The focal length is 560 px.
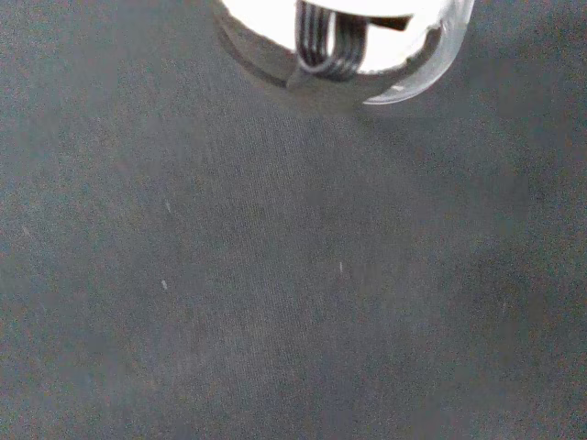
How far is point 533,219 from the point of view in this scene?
16.8 cm

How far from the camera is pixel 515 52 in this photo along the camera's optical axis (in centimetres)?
19.0

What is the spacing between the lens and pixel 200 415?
0.156 meters

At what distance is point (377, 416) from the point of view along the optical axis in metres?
0.152

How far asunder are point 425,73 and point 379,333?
8.8 centimetres

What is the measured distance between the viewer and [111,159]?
0.629 ft

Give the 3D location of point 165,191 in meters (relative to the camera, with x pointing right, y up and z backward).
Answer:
(-0.043, 0.010, -0.185)

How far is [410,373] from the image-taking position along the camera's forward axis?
155 mm

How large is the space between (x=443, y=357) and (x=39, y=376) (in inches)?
4.58

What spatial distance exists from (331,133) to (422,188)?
0.114ft

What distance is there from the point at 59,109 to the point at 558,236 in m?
0.171

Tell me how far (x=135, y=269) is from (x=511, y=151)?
0.123m

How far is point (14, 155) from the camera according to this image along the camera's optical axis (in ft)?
0.642

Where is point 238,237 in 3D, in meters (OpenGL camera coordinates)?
(-0.018, -0.005, -0.175)

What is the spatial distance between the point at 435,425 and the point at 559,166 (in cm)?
8.7

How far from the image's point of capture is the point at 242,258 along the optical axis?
173mm

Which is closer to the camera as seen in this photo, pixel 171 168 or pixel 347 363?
pixel 347 363

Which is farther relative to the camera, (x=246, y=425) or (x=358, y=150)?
(x=358, y=150)

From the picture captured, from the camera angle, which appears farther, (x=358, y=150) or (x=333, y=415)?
(x=358, y=150)

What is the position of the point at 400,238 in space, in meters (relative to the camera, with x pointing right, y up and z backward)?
(0.032, -0.005, -0.170)

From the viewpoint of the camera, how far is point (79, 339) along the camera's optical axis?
0.169 metres
